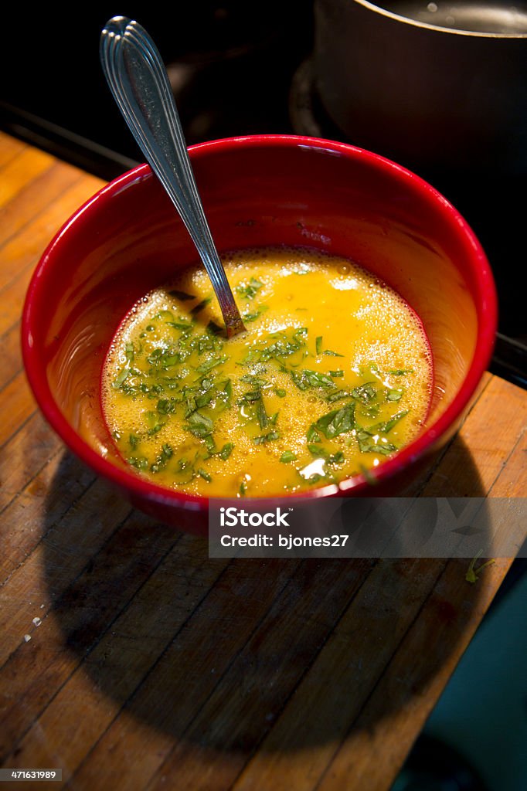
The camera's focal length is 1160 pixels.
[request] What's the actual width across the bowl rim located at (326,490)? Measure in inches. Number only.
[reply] 5.8
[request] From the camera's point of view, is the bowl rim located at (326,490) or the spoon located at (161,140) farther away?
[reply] spoon
